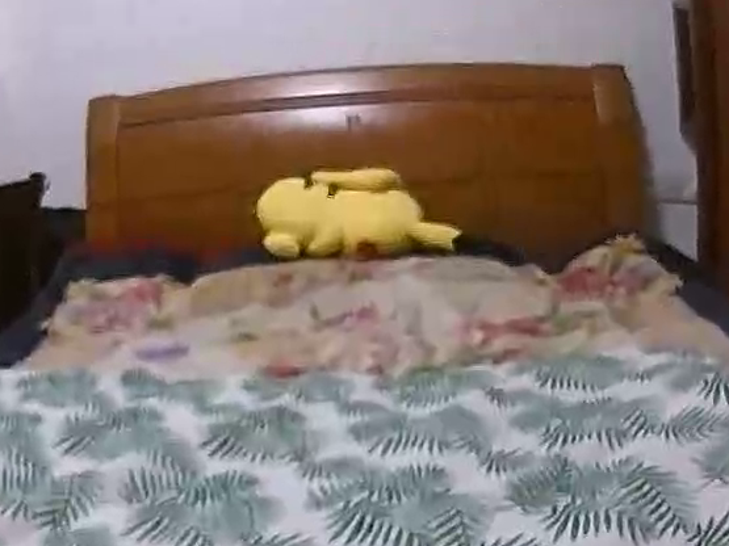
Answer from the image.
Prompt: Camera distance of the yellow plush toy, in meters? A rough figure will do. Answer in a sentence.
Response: It's about 1.8 m away.

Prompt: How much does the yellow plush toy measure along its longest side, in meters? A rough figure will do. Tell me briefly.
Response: Maybe 0.4 m.

